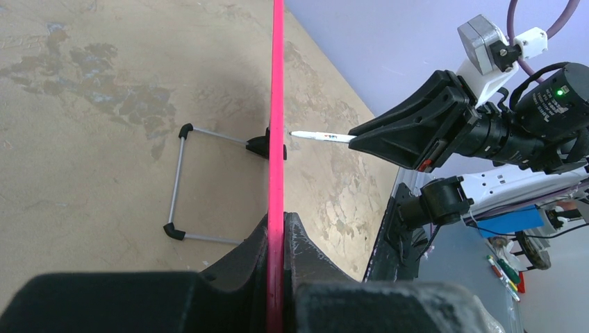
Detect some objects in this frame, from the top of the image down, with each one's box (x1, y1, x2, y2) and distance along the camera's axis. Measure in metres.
- metal rod square frame: [163, 123, 248, 245], 0.332 m
- blue box: [478, 205, 544, 238], 0.786 m

